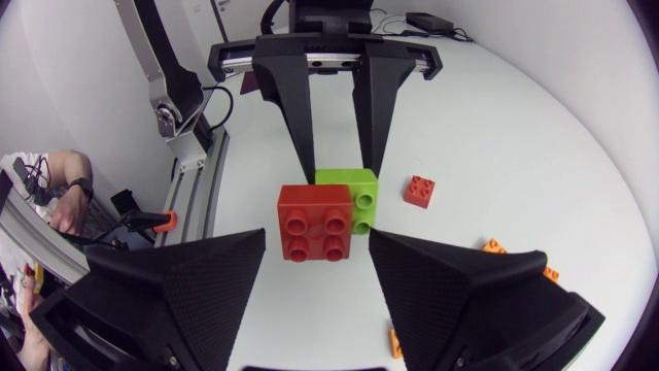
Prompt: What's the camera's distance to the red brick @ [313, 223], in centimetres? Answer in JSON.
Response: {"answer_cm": 9.8}

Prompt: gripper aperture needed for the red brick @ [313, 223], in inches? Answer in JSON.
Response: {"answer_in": 1.2}

